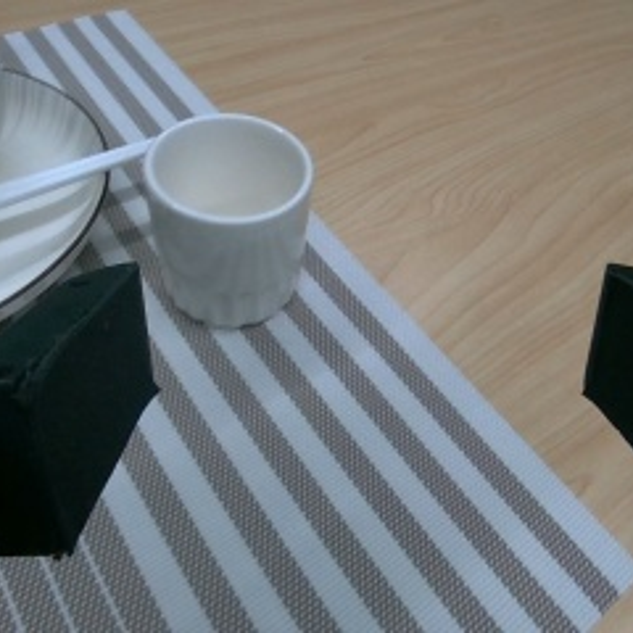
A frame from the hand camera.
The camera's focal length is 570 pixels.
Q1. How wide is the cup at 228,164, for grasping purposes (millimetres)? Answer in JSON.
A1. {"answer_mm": 57}

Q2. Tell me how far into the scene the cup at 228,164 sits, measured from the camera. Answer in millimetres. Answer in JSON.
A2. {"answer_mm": 245}

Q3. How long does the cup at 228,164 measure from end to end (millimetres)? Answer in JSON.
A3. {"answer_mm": 87}

